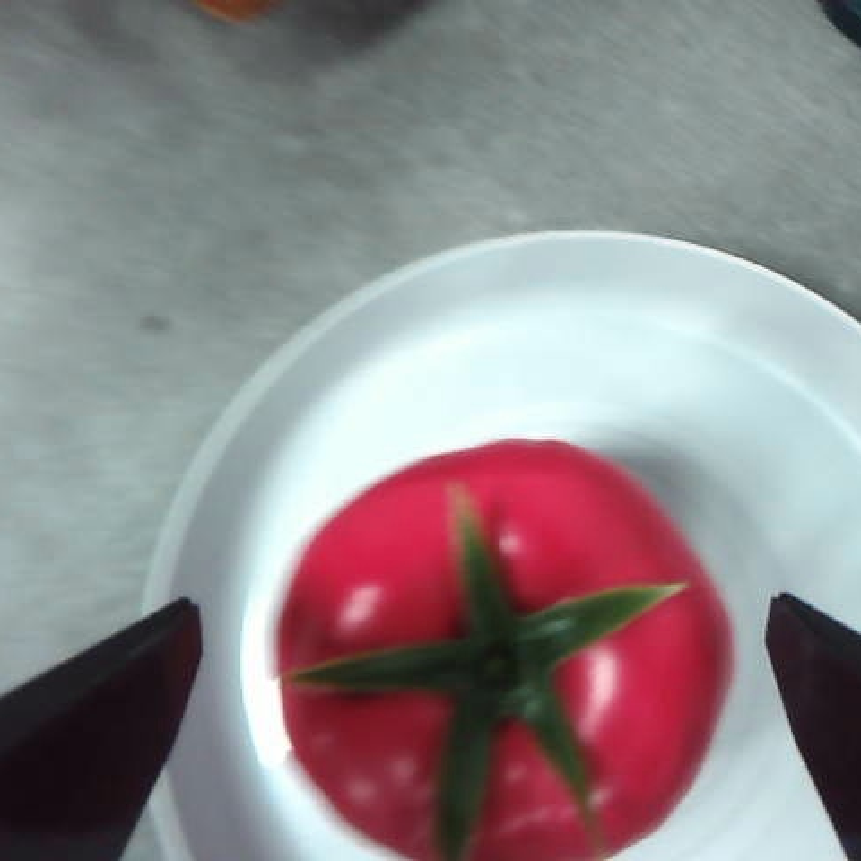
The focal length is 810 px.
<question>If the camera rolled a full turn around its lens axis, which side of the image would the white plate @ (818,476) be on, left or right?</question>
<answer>Right</answer>
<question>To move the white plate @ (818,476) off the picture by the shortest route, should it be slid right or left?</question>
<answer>Right</answer>
